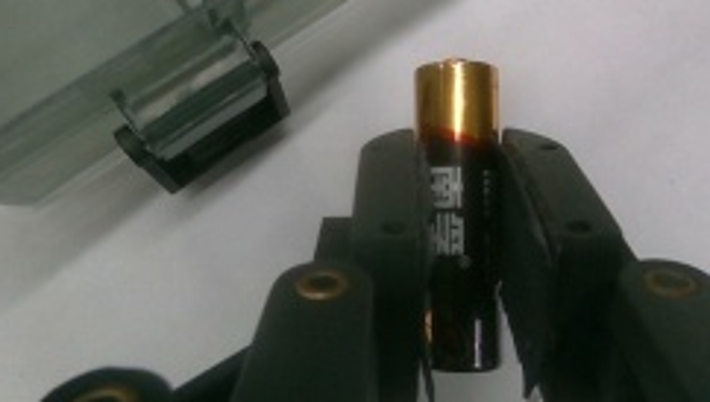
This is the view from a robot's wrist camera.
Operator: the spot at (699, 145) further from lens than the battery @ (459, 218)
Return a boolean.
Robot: true
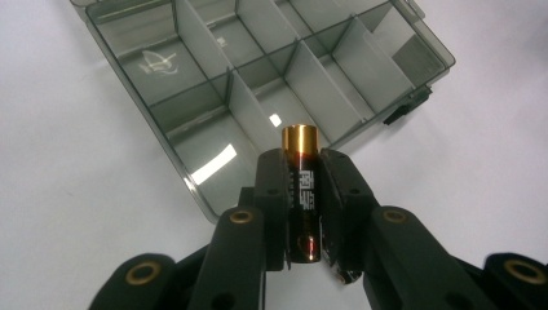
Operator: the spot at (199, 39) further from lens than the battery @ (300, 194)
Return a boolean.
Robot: true
